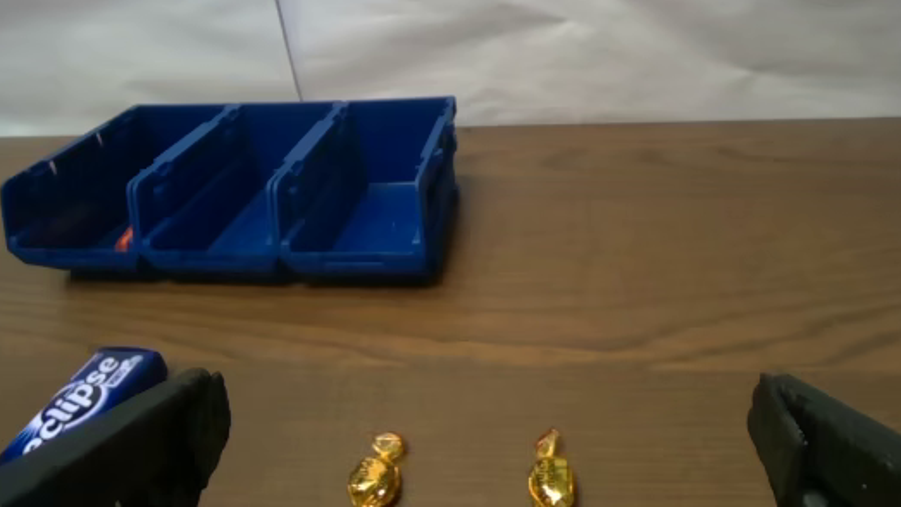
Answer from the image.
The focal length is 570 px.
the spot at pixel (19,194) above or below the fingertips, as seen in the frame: above
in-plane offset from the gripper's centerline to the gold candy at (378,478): 5 cm to the left, then 16 cm down
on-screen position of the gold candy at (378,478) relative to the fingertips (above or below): below
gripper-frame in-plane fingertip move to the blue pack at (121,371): 20 cm to the left, then 15 cm down
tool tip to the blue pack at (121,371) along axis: 14 cm
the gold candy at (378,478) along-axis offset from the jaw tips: 9 cm
